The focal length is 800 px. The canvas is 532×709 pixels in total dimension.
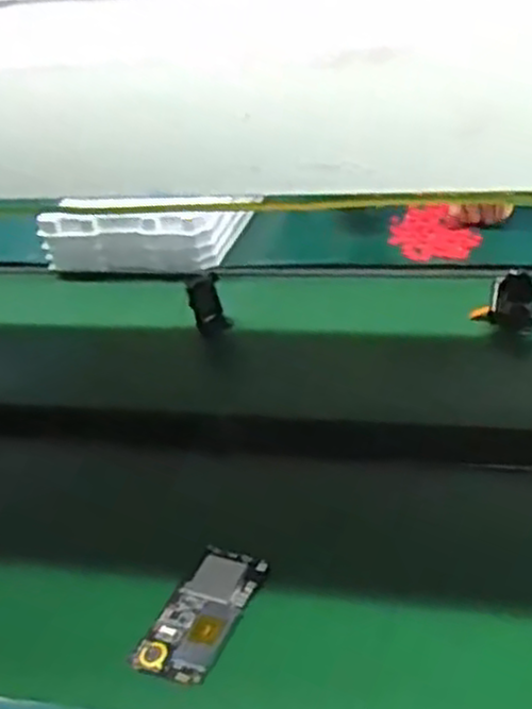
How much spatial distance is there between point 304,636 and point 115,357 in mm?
993

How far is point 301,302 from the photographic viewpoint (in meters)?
1.01

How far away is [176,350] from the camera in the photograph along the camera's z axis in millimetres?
1473

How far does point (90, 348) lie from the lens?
1542mm

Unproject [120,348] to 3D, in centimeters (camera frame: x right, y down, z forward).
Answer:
(-26.2, -0.8, 153.8)

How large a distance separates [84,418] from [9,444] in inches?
4.26

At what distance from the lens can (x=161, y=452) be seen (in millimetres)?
1083

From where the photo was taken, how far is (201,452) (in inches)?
42.56

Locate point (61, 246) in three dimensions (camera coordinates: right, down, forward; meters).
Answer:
(-0.272, -0.144, 1.144)

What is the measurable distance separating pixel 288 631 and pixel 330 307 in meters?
0.46

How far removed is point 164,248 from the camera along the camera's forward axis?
1156 mm

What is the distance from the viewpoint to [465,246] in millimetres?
1051

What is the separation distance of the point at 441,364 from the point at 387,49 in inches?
19.87

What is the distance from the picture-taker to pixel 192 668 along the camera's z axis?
617 mm

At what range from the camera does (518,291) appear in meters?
0.91

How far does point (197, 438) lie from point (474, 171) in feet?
2.04

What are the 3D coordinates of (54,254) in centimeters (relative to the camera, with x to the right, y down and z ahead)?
(-28.0, -13.3, 114.4)
